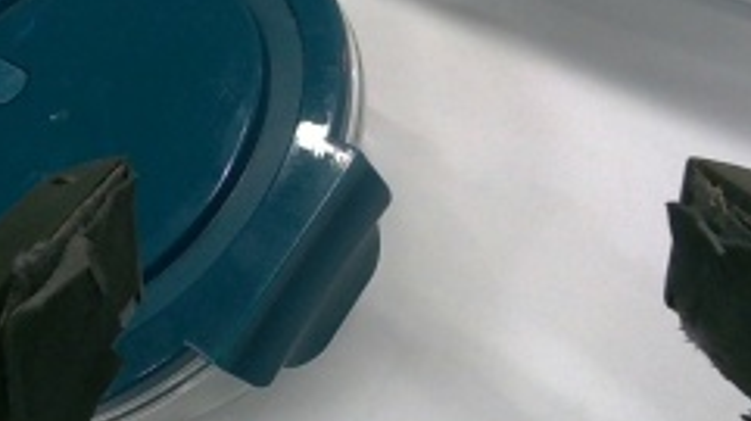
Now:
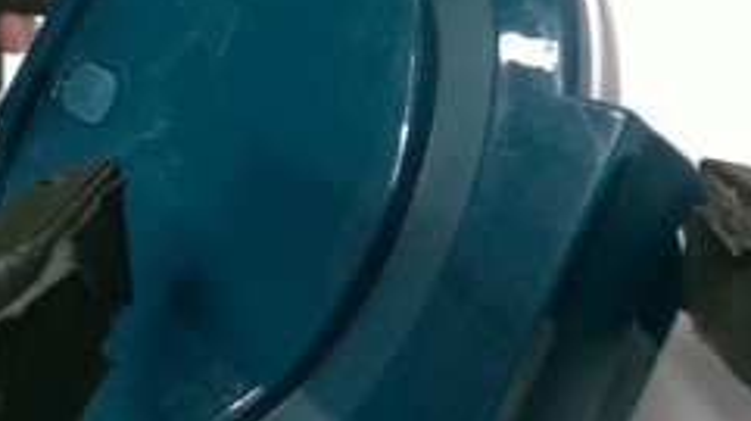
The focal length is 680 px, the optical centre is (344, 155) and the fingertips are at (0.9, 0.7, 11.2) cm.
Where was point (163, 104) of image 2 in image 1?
[61, 101]
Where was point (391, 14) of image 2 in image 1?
[242, 78]
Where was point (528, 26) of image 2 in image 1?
[319, 103]
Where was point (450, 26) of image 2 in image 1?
[276, 94]
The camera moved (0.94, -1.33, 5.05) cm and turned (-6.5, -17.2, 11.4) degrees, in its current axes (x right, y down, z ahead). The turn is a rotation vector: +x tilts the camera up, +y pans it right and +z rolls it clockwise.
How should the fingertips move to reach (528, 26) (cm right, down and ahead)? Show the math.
In image 1: (319, 103)
Lens distortion: small, but the shift is too small to rely on once the turn is undone
Depth by eye ≈ 8.0 cm
Right of the camera = (x - centre x) · depth / focal length = (528 - 344) · 8.0 / 680 = 2.2 cm
Down from the camera = (y - centre y) · depth / focal length = (26 - 155) · 8.0 / 680 = -1.5 cm
Offset = (right, down, depth) - fingertips = (2.2, -1.5, 8.0) - (0.9, 0.7, 11.2) = (1.3, -2.2, -3.2) cm
Between the fingers? no
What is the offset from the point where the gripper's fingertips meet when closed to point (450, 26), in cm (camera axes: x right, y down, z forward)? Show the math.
In image 1: (276, 94)
Lens distortion: small
With the camera's turn undone = (276, 94) rotated by (6.5, 17.2, -11.4) degrees = (463, 8)
Shift in y = 8 - 26 = -18 px
Pixels from centre = 8 - 155 = -147 px
Depth = (focal length · move down - pixels from centre · move ahead) / shift = (680 · (-1.33) - (-147) · 5.05) / (-18) = (-904.4 - (-742.35)) / (-18) = -162.05 / (-18) = 9.0 cm
Right of the camera = (x - centre x) · depth / focal length = (450 - 344) · 9.0 / 680 = 1.4 cm
Down from the camera = (y - centre y) · depth / focal length = (26 - 155) · 9.0 / 680 = -1.7 cm
Offset = (right, down, depth) - fingertips = (1.4, -1.7, 9.0) - (0.9, 0.7, 11.2) = (0.5, -2.4, -2.2) cm
Between the fingers? no
